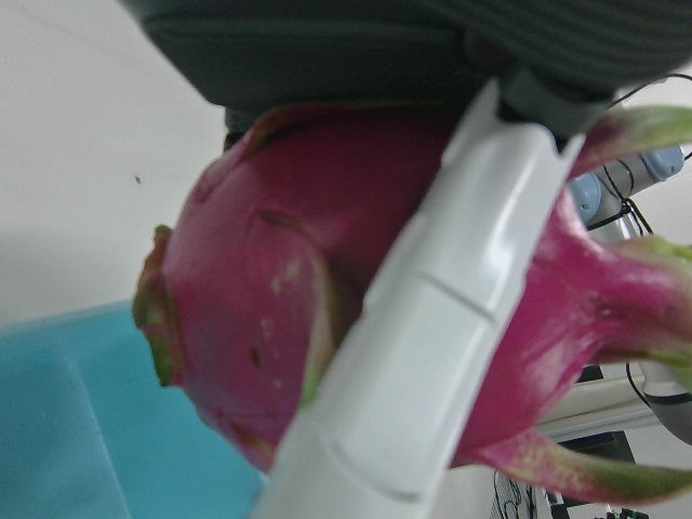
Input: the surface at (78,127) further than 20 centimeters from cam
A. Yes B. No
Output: A
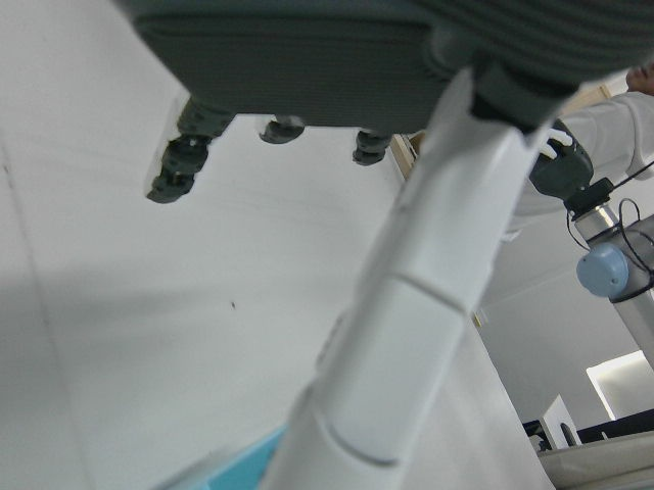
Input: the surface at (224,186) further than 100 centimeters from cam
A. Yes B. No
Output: B
